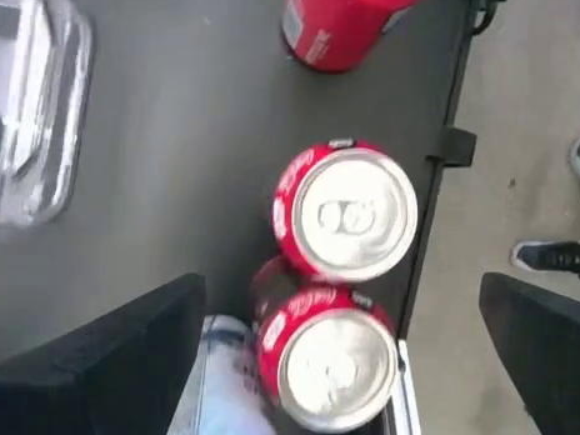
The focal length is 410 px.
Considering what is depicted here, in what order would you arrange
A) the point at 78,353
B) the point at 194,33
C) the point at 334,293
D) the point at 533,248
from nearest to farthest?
the point at 78,353 < the point at 334,293 < the point at 194,33 < the point at 533,248

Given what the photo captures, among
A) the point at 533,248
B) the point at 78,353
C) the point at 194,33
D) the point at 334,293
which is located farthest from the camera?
the point at 533,248

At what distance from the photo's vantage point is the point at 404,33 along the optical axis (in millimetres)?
293

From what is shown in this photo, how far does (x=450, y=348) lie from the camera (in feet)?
3.740

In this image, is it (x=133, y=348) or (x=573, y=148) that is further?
(x=573, y=148)

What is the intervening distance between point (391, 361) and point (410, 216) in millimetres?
64

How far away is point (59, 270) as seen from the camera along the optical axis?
270 millimetres

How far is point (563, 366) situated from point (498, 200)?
1185 millimetres

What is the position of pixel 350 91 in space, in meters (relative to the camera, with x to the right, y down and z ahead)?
(0.044, -0.090, 0.290)

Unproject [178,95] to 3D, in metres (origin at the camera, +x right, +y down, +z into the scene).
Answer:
(-0.073, -0.080, 0.272)

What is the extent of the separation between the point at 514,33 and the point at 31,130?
49.73 inches

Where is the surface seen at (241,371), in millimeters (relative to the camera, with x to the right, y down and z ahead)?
(-24, 76, 200)

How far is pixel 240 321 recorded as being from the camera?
28.2cm

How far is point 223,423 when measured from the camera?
15.9cm

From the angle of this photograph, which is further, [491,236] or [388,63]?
[491,236]

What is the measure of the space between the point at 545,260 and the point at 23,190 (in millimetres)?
1198

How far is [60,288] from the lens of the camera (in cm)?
27.1

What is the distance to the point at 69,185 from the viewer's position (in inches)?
10.50

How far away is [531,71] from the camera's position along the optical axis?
111.0cm

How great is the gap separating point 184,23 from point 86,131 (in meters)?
0.095

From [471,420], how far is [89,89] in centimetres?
132.3

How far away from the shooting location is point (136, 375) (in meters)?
0.073

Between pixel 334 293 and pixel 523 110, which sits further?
pixel 523 110
